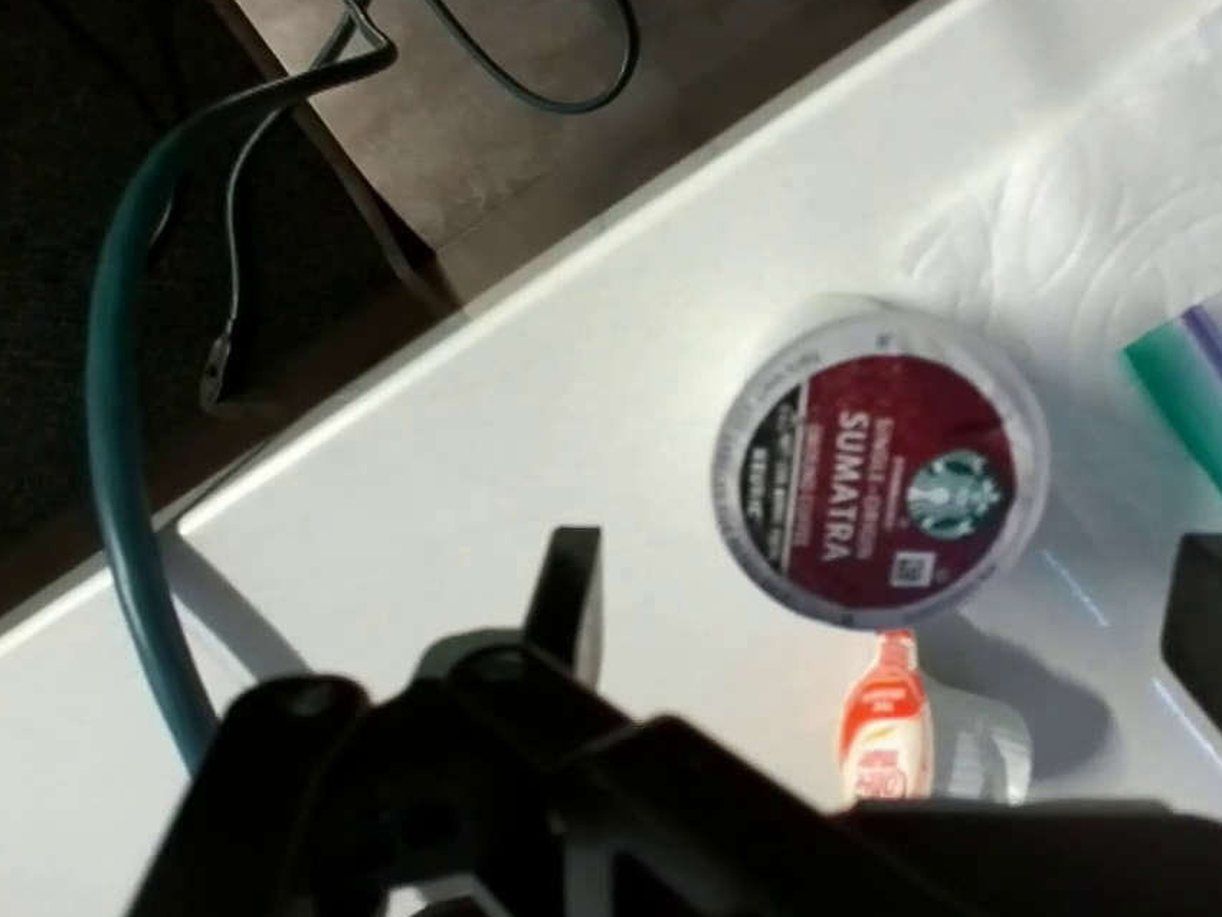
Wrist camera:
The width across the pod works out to 5 centimetres.
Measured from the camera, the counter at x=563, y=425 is 20 centimetres away.
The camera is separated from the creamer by 20 centimetres.
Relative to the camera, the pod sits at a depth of 16 centimetres.
